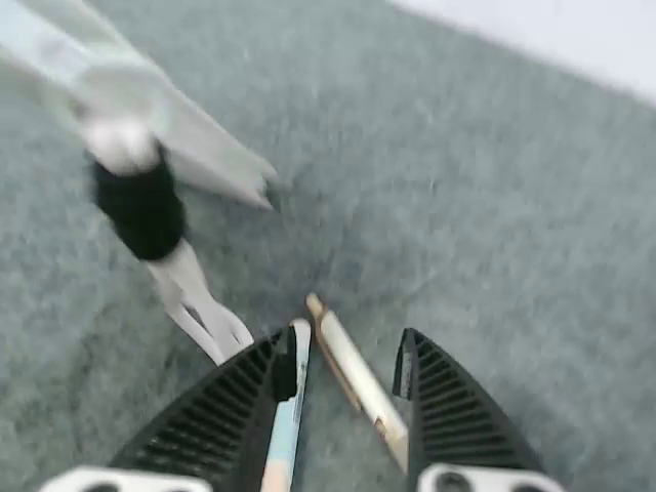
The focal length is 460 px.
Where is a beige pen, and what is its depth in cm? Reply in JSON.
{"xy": [355, 379], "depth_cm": 21.4}
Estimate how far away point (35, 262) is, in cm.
25.7
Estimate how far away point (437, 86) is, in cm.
37.0
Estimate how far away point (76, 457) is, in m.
0.200
